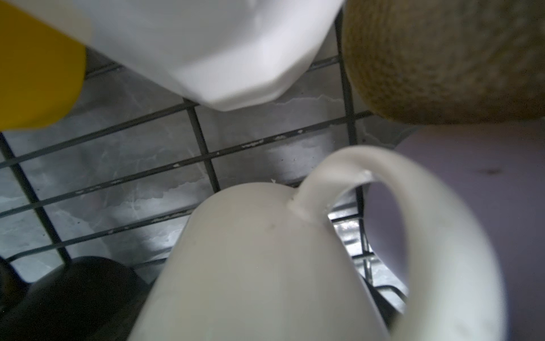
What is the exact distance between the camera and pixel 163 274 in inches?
2.66

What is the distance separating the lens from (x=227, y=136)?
0.120m

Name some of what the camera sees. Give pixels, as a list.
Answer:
- white mug [250,266]

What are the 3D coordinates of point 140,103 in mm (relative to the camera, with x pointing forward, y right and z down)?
(116, -74, -40)

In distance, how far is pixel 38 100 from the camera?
0.078m

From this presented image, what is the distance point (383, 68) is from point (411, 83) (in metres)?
0.011

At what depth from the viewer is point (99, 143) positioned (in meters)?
0.123

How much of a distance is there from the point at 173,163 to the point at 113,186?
0.045m

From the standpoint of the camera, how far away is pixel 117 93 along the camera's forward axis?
0.377ft

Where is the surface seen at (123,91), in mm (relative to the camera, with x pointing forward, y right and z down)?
(115, -83, -46)

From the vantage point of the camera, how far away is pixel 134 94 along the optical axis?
0.378 feet

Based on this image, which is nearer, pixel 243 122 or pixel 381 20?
pixel 381 20

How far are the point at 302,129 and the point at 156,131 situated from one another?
3.58 inches

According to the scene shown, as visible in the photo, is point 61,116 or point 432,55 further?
point 61,116

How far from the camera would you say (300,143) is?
0.392 feet

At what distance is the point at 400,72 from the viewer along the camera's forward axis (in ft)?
0.220

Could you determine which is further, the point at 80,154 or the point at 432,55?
the point at 80,154

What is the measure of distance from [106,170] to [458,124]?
0.608ft
